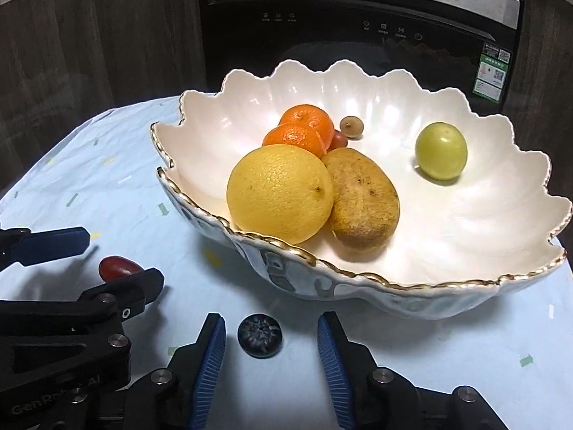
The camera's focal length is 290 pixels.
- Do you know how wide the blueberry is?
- 2.2 centimetres.
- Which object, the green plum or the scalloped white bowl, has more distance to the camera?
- The green plum.
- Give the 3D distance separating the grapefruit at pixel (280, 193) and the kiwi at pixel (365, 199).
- 5.1 centimetres.
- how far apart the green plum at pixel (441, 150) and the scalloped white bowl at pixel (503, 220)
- 7.4 centimetres.
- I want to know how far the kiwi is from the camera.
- 15.3 centimetres.
